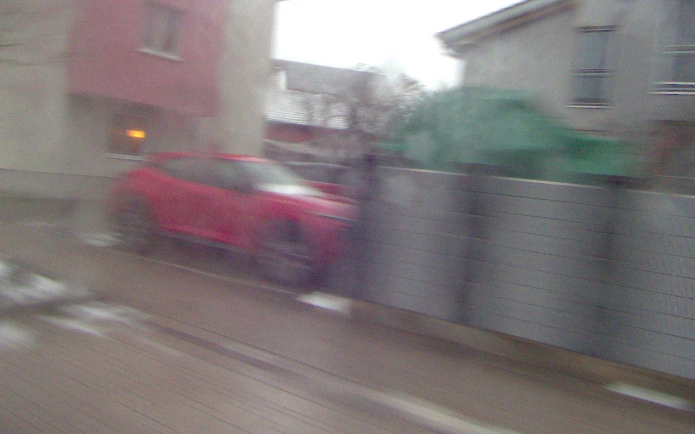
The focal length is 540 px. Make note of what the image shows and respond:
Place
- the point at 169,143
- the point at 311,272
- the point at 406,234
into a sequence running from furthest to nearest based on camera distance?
the point at 169,143
the point at 311,272
the point at 406,234

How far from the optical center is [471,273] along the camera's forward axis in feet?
16.6

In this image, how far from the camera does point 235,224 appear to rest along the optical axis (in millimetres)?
7256

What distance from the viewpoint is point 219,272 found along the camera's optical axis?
7.57 metres

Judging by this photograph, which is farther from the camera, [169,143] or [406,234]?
[169,143]

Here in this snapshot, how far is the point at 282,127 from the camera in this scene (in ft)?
112

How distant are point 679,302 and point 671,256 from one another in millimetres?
347

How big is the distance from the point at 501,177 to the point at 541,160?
3.30 feet

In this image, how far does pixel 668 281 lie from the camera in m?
4.34

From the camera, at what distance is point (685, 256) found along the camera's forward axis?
4285 mm

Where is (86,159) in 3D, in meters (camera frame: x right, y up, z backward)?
(-7.04, 1.48, -14.40)

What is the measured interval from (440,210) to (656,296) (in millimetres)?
1905

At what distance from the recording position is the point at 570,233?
467 centimetres

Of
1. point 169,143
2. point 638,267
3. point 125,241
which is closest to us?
point 638,267

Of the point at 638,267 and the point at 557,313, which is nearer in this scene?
the point at 638,267

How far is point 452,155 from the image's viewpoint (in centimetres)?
667

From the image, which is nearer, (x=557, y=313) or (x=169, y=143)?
(x=557, y=313)

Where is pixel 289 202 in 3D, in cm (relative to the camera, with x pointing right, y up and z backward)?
(-75, 19, -702)

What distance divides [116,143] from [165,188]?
8421 millimetres

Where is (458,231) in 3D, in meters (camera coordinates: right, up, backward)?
(1.05, -0.13, -5.16)

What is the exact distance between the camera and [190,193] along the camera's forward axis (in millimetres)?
7559

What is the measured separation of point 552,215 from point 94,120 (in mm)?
13137

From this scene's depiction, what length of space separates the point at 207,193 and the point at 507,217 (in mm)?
4212
